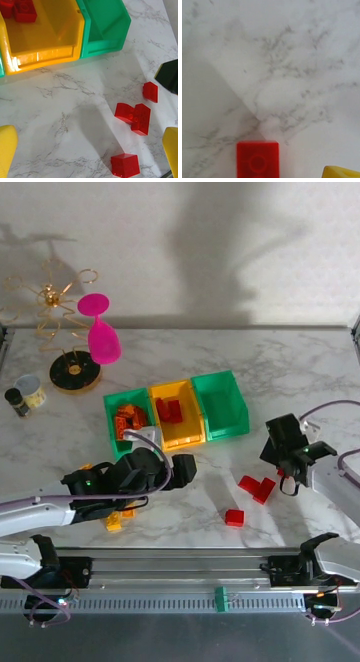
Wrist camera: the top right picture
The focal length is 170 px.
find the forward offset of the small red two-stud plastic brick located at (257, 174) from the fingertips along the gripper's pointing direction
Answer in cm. roughly 2.5 cm
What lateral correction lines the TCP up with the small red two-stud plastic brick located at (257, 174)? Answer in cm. right: 0.7 cm
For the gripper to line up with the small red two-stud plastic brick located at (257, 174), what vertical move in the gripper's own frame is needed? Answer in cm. down: 2.6 cm
